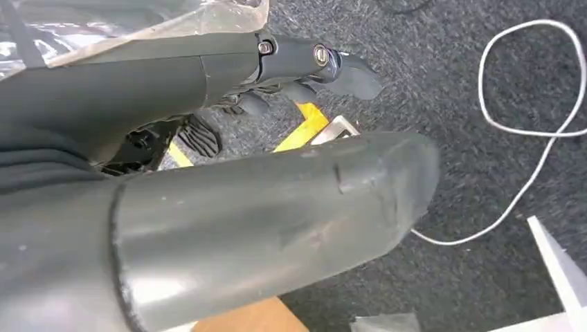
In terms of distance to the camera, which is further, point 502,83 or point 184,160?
point 184,160

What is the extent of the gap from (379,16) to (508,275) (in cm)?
72.9

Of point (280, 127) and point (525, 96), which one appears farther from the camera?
point (280, 127)

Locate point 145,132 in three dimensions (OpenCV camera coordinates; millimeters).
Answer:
(-259, -63, 527)

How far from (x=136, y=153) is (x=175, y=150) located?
1.822 ft

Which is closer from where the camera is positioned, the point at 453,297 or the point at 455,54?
the point at 455,54

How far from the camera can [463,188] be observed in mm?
729

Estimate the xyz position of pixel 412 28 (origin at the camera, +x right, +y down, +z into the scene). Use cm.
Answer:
(25.5, -29.6, 63.3)

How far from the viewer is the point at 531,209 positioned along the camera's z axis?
694 mm

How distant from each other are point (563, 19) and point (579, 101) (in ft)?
0.529

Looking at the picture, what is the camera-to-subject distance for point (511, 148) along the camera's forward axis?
657 mm

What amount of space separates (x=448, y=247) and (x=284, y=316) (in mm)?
639

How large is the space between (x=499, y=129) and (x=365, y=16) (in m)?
0.384

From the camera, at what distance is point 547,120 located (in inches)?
24.10

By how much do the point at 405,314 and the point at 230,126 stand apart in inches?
31.94

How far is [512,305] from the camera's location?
80.9 cm

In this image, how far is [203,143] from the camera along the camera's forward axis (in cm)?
95.1

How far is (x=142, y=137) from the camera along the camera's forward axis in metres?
0.515

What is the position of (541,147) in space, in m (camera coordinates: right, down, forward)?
(0.533, -0.044, 0.636)

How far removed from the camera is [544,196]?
26.49 inches

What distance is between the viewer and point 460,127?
0.677 m
